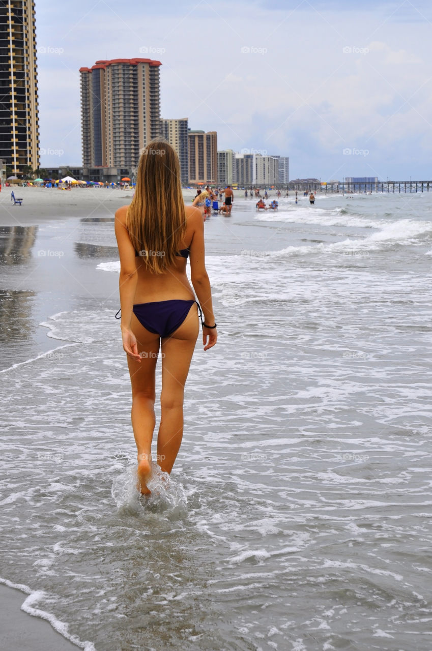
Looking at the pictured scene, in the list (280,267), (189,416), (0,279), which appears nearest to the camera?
(189,416)

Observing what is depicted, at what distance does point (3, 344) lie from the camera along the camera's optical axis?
24.5 ft

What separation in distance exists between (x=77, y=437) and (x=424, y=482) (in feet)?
7.52

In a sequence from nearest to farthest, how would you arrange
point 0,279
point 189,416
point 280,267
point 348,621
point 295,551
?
1. point 348,621
2. point 295,551
3. point 189,416
4. point 0,279
5. point 280,267

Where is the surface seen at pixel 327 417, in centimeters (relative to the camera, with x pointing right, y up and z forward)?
(84, -69, 517)

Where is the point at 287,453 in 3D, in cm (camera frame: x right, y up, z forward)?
(46, -83, 448)

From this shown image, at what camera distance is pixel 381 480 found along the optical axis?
4.04 metres

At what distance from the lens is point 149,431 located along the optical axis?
3635 mm

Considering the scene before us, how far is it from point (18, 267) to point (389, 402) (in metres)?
10.6

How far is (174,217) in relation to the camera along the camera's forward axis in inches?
136

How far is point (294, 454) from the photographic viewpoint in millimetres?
4473

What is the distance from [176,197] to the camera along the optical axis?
3.45 meters

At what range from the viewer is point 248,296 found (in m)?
11.3

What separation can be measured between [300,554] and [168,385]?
3.60 ft

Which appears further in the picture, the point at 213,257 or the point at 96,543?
the point at 213,257

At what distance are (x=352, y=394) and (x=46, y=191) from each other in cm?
6901

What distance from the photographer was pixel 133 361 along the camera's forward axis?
3584 mm

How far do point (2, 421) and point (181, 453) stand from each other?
4.68ft

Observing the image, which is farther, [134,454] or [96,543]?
[134,454]

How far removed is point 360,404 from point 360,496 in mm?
1681

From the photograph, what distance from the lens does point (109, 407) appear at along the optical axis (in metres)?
5.41

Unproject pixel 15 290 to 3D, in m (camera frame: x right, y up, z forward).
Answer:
(-3.28, 0.57, 11.28)

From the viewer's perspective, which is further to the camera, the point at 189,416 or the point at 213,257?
the point at 213,257
